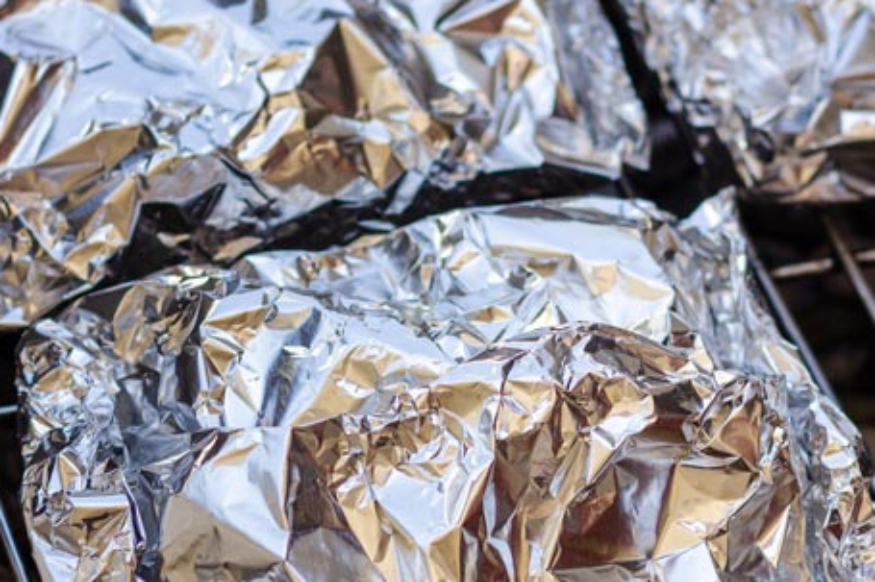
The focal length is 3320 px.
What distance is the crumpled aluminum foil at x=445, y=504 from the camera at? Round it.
0.69 metres
